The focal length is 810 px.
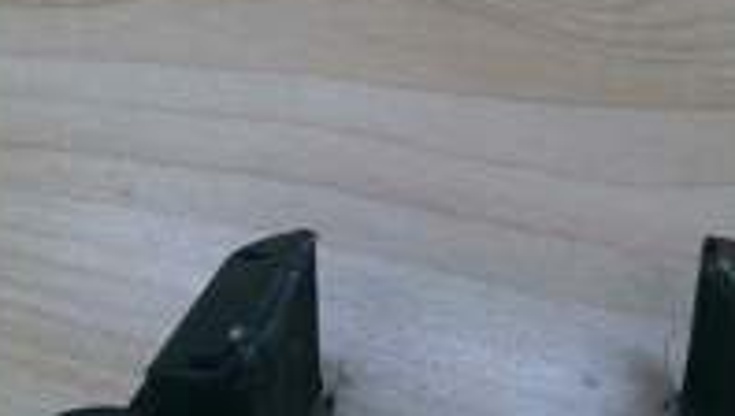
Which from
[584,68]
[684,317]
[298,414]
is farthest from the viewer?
[584,68]

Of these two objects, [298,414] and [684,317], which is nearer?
[298,414]

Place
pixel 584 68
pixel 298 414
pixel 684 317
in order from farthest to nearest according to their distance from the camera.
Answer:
pixel 584 68 → pixel 684 317 → pixel 298 414

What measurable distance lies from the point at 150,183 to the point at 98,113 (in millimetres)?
18

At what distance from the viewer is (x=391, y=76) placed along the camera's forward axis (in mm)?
138

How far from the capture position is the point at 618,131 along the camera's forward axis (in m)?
0.129

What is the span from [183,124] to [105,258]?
0.086ft

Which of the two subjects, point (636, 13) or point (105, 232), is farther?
point (636, 13)

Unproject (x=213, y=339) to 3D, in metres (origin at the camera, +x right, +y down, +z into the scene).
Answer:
(-0.014, 0.012, 0.073)

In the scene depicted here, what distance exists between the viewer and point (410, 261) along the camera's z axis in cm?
11.7

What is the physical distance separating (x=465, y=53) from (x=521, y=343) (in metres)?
0.055

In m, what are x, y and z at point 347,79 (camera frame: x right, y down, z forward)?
(-0.003, -0.021, 0.138)

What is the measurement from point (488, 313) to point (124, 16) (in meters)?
0.084

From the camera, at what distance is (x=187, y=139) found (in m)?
0.132

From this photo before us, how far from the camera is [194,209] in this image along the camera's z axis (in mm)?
124

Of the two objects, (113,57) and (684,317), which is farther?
(113,57)

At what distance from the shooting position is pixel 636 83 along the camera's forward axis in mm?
135

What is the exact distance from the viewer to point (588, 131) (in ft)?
0.425

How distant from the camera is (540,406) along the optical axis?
0.338 ft

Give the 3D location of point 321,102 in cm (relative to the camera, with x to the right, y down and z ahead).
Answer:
(-0.7, -1.7, 13.5)

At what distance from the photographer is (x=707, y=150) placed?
12.6 cm

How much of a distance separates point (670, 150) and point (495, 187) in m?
0.029

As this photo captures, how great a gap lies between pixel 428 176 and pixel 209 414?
0.065m
